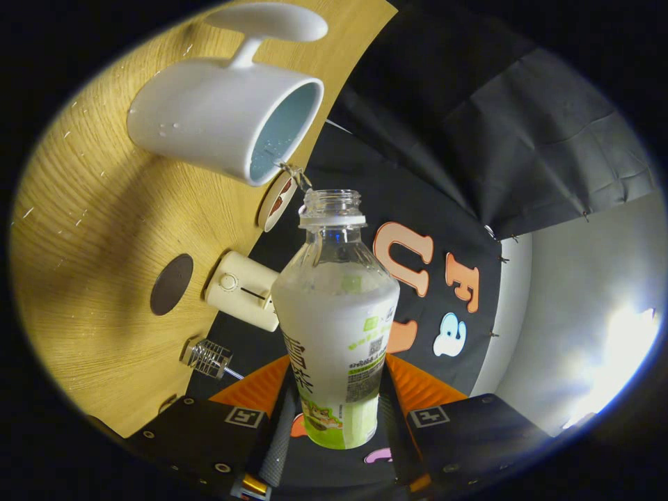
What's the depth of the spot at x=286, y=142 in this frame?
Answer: About 11.9 centimetres
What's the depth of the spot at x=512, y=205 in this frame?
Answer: About 107.4 centimetres
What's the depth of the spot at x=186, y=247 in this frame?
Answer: About 23.2 centimetres
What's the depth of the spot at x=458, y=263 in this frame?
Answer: About 104.3 centimetres
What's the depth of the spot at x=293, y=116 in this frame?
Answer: About 10.4 centimetres
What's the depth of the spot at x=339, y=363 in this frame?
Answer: About 8.7 centimetres
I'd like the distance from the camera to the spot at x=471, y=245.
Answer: About 116.5 centimetres
